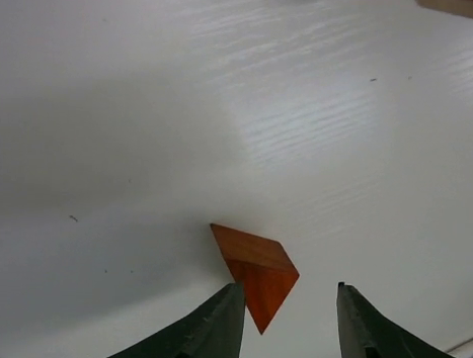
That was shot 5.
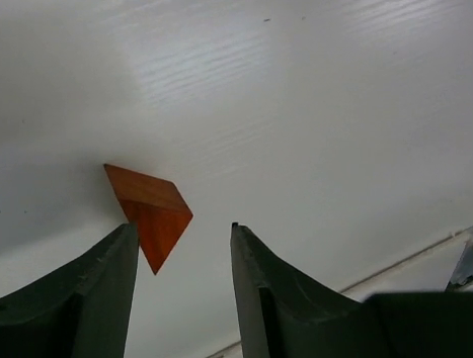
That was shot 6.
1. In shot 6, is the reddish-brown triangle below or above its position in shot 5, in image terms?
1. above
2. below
1
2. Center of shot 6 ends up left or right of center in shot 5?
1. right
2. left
1
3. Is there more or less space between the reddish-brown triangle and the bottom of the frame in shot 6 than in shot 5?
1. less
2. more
2
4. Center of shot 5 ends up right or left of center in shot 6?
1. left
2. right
1
